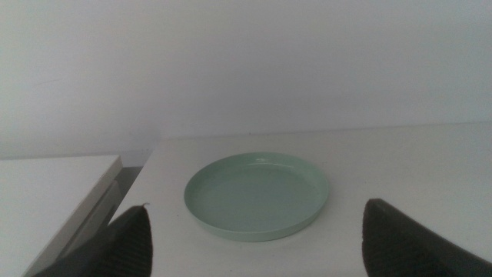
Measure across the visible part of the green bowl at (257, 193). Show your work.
Real size ≈ 17.9 cm
Edges: (184, 196), (327, 196)
Size in the image = 327 − 184 = 143 px
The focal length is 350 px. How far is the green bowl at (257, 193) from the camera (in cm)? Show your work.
Distance from the camera = focal length × real size / size in the image = 350 × 17.9 / 143 = 43.8 cm
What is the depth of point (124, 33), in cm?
57.0
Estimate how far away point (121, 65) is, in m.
0.594
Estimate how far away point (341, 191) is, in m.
0.452
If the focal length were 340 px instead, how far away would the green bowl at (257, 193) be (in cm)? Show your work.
Distance from the camera = focal length × real size / size in the image = 340 × 17.9 / 143 = 42.6 cm
